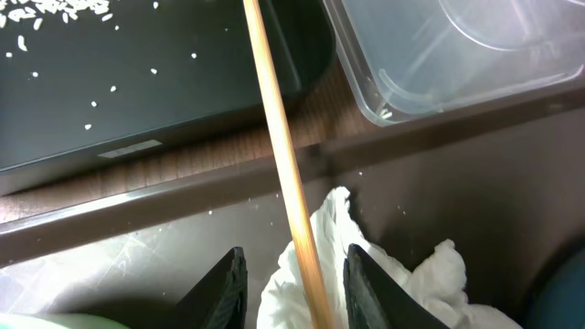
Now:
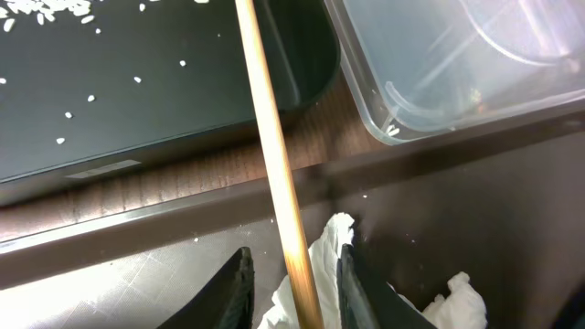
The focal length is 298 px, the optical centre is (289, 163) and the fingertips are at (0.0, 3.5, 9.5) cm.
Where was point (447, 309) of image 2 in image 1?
[430, 266]
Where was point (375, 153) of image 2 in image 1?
[370, 134]
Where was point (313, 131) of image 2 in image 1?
[313, 115]
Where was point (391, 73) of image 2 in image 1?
[384, 62]
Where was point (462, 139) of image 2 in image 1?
[450, 120]
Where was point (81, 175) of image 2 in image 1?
[111, 154]
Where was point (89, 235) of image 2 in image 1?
[115, 207]
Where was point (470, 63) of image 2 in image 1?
[448, 51]
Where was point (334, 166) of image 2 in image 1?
[332, 145]
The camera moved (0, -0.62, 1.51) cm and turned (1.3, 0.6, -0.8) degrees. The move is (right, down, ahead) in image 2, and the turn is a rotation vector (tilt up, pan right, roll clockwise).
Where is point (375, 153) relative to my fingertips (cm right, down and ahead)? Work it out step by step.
Match in image 1: (370, 134)
Lens distortion: small, but the shift is too small to rely on once the turn is undone
Estimated depth ~ 12.6 cm
Right of the camera = (x - centre x) * depth / focal length = (375 - 289) * 12.6 / 298 = 3.6 cm
Down from the camera = (y - centre y) * depth / focal length = (153 - 163) * 12.6 / 298 = -0.4 cm
From the fingertips = (right, down, depth) - fingertips = (3.6, -0.4, 12.6) - (0.0, 3.5, 9.5) = (3.6, -3.9, 3.1) cm
Between the fingers? no
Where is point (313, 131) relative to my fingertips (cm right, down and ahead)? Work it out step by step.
Match in image 1: (313, 115)
Lens distortion: small
With the camera's turn undone = (313, 115) rotated by (-1.3, -0.6, 0.8) degrees = (310, 122)
Disparity in y = 122 - 131 = -9 px, too small to triangulate
Estimated depth ~ 14.2 cm
Right of the camera = (x - centre x) * depth / focal length = (313 - 289) * 14.2 / 298 = 1.1 cm
Down from the camera = (y - centre y) * depth / focal length = (131 - 163) * 14.2 / 298 = -1.5 cm
From the fingertips = (right, down, depth) - fingertips = (1.1, -1.5, 14.2) - (0.0, 3.5, 9.5) = (1.1, -5.0, 4.7) cm
Between the fingers? no
